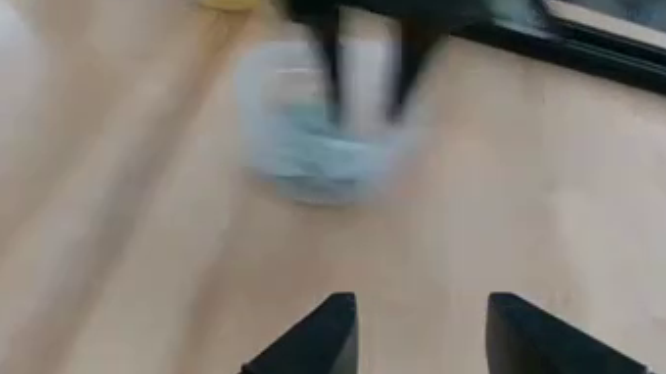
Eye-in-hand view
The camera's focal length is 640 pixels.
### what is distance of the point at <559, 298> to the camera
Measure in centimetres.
The depth is 33.6cm.

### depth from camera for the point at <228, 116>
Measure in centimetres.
Roughly 39.8cm from the viewpoint.

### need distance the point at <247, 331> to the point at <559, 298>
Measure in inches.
Around 6.8in, point to point.

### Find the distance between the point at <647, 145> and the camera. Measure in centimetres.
50.2cm, roughly.

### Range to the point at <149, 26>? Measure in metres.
About 0.465m from the camera.

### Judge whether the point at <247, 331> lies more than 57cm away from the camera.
no

